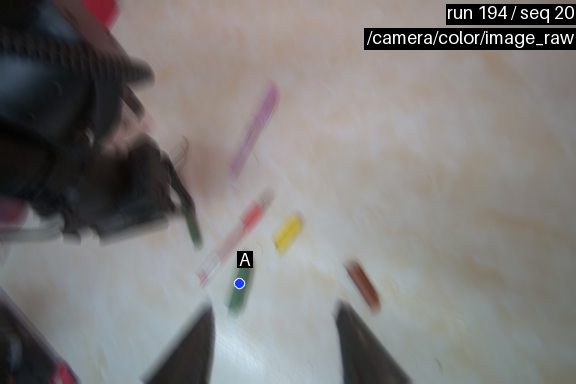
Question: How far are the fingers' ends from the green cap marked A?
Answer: approximately 7.0 inches

